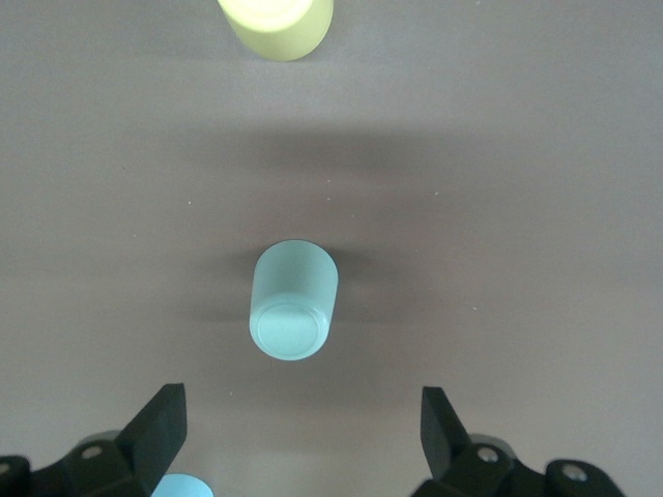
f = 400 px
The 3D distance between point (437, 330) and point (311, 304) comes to 0.160m.
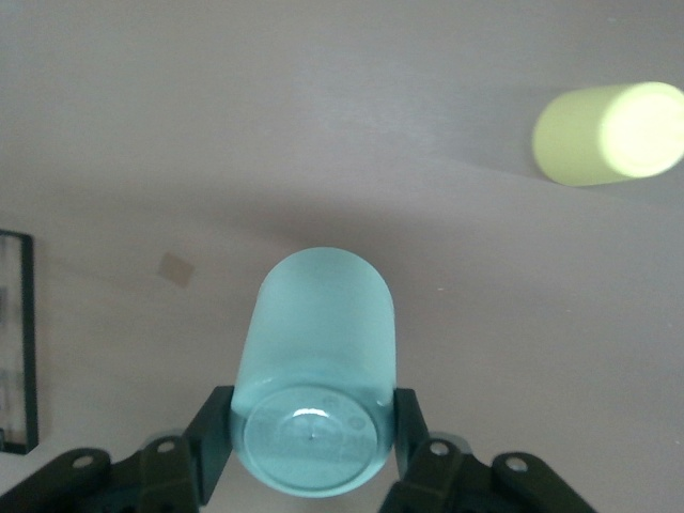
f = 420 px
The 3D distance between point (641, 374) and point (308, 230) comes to 0.329m.
